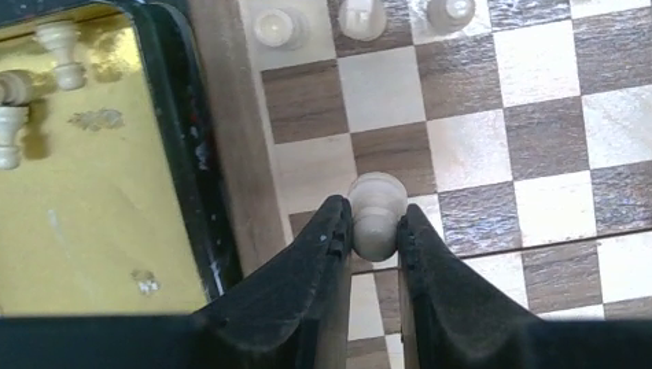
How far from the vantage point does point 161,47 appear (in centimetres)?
22.1

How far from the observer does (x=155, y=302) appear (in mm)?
287

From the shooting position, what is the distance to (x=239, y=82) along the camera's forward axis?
0.24 m

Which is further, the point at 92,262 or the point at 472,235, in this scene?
the point at 92,262

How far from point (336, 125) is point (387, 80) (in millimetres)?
27

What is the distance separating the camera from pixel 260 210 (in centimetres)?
24.8

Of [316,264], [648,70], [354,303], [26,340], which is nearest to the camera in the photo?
[26,340]

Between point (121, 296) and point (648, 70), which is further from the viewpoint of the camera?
point (121, 296)

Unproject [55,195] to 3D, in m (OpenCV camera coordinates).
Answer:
(-0.122, 0.004, 0.282)

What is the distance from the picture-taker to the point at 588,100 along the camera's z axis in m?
0.22

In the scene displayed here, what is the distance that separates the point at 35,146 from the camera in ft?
0.91

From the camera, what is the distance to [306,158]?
9.46 inches

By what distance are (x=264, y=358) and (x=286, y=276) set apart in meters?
0.05

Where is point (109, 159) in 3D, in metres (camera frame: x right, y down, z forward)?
(-0.096, -0.011, 0.274)

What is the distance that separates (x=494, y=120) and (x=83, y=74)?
0.17 meters

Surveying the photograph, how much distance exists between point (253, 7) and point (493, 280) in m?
0.15

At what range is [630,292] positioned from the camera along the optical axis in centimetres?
23.6

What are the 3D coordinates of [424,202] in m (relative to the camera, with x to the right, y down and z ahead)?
(0.040, 0.007, 0.238)

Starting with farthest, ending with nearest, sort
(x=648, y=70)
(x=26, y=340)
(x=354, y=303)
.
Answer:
1. (x=354, y=303)
2. (x=648, y=70)
3. (x=26, y=340)

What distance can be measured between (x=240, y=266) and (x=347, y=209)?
4.95 inches

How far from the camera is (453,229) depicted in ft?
0.78

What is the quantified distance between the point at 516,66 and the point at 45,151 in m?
0.21

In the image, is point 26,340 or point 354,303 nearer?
point 26,340
